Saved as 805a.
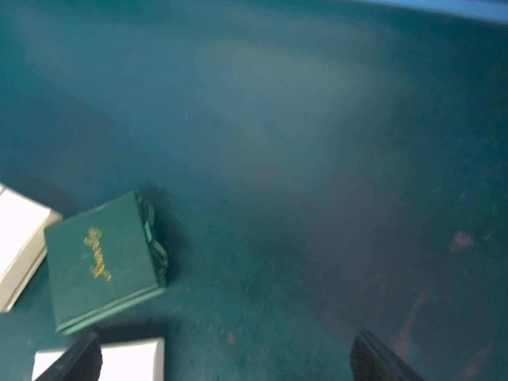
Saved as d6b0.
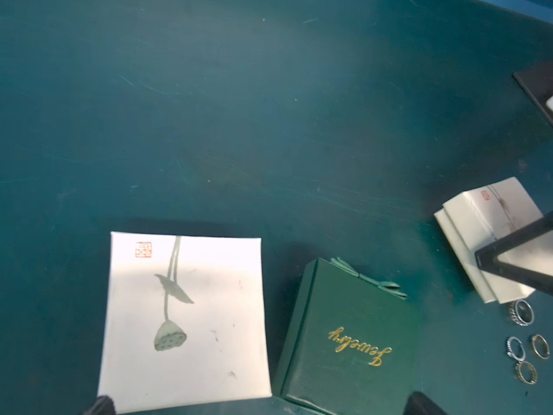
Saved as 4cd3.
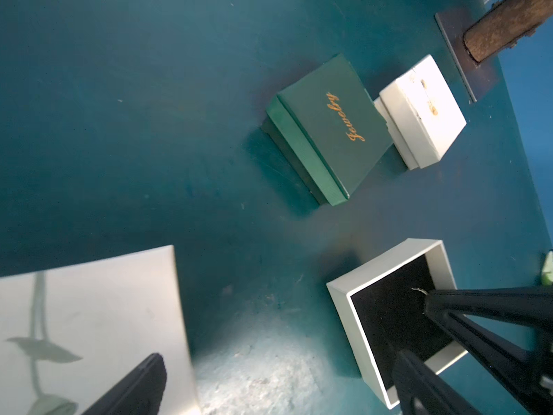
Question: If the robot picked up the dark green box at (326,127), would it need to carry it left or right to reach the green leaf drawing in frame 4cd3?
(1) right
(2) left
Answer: 2

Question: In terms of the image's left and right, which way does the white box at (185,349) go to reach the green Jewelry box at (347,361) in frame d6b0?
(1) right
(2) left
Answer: 1

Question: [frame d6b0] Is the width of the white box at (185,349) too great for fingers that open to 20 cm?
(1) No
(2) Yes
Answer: 1

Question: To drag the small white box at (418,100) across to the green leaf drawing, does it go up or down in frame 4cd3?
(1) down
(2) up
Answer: 1

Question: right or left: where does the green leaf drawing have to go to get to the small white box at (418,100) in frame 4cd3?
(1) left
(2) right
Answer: 2

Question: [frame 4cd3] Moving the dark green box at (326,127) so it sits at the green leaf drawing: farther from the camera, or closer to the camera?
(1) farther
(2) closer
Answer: 2

